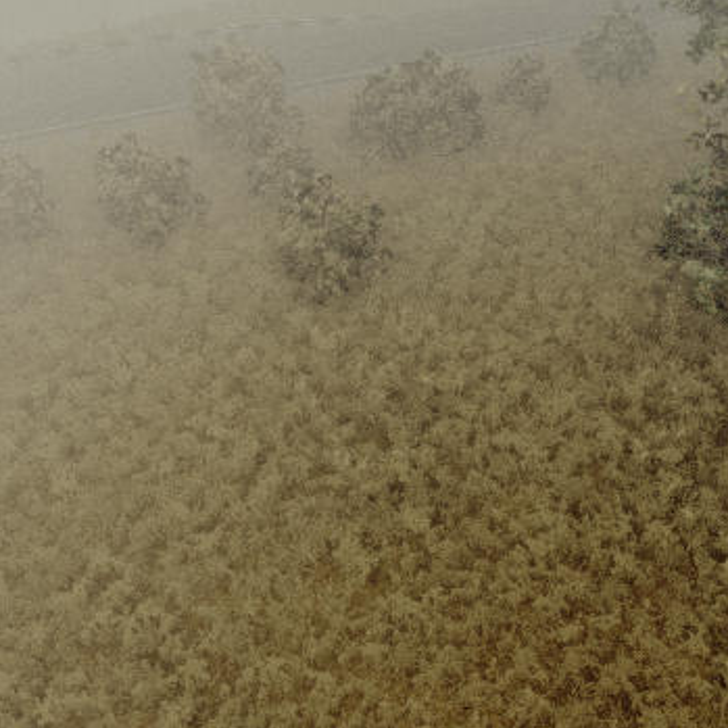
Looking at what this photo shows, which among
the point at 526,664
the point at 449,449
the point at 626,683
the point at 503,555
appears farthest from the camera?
the point at 449,449

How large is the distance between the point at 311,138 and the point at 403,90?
3.91 metres

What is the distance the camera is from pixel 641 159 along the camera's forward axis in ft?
67.1

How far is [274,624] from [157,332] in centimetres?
783

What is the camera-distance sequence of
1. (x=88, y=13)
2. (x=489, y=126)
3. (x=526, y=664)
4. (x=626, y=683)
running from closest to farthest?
1. (x=626, y=683)
2. (x=526, y=664)
3. (x=489, y=126)
4. (x=88, y=13)

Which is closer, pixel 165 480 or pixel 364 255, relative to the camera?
pixel 165 480

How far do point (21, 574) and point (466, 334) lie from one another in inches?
365

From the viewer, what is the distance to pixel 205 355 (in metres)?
16.1

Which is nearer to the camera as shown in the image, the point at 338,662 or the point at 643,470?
the point at 338,662

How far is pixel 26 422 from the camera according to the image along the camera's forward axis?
1582 cm

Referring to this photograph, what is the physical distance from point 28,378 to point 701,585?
586 inches

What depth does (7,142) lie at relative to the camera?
2664 centimetres

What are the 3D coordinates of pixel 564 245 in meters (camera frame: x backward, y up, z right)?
(-17.46, 3.29, 5.54)

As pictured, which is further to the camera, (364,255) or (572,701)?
(364,255)

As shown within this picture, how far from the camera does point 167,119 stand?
87.4 feet

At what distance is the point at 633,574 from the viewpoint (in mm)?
10901

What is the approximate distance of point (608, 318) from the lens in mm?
14945

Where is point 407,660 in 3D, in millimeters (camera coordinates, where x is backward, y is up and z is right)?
(-10547, -4376, 763)

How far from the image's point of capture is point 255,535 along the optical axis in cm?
1247

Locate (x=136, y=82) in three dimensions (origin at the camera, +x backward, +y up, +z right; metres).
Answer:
(-29.47, 12.13, -9.41)

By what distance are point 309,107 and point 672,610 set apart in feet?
74.1

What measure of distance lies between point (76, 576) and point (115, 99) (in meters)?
21.9

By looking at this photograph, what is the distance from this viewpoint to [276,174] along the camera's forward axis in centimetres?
2009
